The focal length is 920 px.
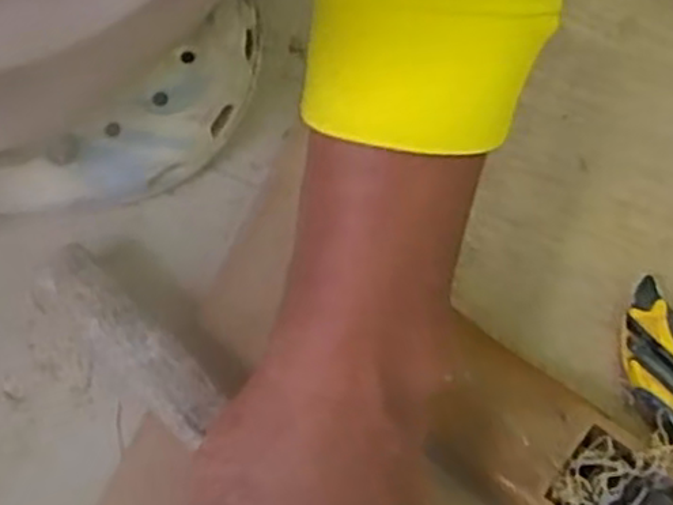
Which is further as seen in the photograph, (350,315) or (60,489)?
(60,489)

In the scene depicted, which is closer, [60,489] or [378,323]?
[378,323]

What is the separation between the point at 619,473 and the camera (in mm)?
387

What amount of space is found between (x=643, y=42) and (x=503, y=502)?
0.878 feet

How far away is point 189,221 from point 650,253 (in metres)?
0.229

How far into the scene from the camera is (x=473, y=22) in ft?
0.841

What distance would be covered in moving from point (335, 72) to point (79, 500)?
0.238 m

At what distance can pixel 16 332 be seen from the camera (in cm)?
43.6

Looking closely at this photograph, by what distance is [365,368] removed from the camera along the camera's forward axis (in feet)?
0.925

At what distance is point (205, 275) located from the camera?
44.9 centimetres

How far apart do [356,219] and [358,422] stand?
64 mm

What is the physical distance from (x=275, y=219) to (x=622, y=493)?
200 mm

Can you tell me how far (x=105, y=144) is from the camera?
429 millimetres

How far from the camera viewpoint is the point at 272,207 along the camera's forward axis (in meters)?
0.454

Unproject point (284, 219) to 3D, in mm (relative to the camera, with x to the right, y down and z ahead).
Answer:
(-26, -16, 450)

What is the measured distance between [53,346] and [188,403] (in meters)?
0.085

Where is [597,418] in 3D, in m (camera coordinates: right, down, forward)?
(0.111, 0.071, 0.396)

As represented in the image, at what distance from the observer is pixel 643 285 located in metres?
0.439

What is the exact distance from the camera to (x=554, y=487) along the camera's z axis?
38.7 centimetres

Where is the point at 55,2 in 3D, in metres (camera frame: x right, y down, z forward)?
(-0.051, -0.045, 0.166)
